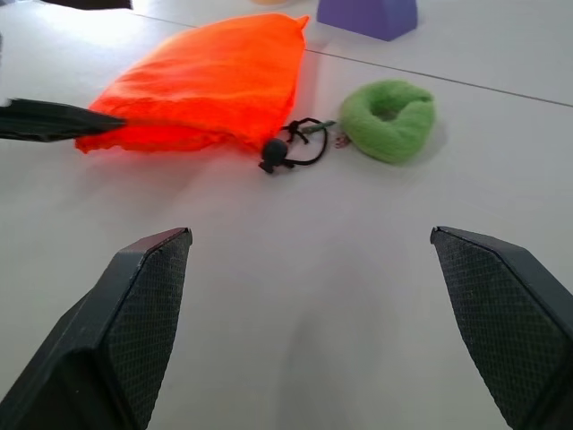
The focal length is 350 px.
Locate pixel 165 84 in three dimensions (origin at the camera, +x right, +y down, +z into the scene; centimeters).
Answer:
(-8.2, -9.3, 25.0)

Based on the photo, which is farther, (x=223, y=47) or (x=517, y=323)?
(x=223, y=47)

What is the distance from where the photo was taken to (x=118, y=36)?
445mm

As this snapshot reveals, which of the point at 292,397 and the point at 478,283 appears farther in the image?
the point at 292,397

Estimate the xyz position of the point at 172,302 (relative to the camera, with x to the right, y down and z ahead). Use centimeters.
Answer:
(-2.6, 2.1, 8.4)

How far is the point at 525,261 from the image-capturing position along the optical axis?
2.78 inches

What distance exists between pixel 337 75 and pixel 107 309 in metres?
0.29

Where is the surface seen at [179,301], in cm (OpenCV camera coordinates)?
(-2.6, 2.2, 9.1)

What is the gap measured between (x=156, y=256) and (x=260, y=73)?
22.4 centimetres

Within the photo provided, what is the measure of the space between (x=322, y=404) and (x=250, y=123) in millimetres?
171

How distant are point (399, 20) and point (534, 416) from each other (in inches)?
14.85

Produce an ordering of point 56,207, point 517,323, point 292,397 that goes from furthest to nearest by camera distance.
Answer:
point 56,207 → point 292,397 → point 517,323

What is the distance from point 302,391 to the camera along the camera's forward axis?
0.409 ft

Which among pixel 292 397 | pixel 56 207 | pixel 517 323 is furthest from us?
pixel 56 207

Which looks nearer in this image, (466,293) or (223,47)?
(466,293)

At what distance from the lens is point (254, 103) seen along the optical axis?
0.24 meters

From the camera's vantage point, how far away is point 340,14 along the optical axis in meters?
0.38

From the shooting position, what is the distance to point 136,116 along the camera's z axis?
8.87 inches

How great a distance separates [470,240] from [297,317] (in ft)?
0.27

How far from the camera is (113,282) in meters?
0.07

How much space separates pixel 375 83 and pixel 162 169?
6.17 inches

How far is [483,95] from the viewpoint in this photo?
256mm

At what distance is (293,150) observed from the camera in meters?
0.24
